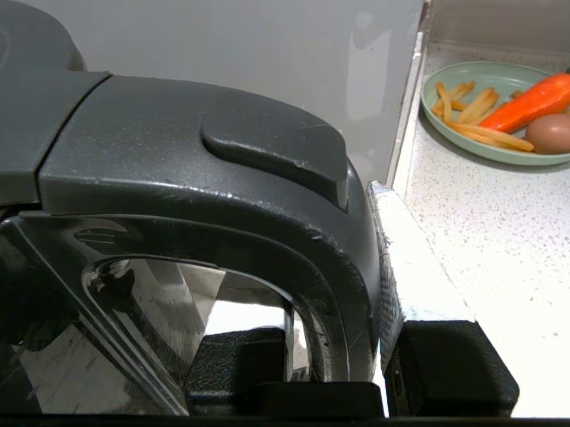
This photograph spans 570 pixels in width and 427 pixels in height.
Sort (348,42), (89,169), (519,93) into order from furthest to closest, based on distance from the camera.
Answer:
(519,93), (348,42), (89,169)

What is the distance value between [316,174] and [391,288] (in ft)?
0.110

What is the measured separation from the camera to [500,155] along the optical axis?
389 millimetres

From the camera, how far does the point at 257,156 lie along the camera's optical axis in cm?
7.1

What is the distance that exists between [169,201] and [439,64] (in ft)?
1.791

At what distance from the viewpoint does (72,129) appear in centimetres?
6.9

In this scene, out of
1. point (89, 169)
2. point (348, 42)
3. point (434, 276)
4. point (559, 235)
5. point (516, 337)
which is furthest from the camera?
point (559, 235)

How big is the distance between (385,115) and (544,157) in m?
0.296

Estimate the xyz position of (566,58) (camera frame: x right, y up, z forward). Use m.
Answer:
(0.359, 0.198, 0.481)

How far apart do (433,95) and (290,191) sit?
0.463m

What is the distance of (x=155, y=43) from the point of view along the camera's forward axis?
0.178 metres

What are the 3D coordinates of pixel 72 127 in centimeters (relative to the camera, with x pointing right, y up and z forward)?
(-3.8, 1.5, 6.9)

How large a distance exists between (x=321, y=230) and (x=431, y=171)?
363mm

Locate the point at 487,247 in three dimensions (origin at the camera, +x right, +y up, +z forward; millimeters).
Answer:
(176, -29, 329)

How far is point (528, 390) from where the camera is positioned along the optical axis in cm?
24.8

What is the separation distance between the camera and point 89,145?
0.068 meters

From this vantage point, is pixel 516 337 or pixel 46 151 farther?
pixel 516 337

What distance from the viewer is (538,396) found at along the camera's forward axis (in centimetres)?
24.4

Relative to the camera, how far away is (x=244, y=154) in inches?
2.76

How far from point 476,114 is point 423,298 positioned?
1.391 feet

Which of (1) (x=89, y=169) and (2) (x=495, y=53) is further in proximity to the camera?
(2) (x=495, y=53)

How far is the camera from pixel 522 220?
34.8 centimetres

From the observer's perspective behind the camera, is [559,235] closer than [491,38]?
Yes
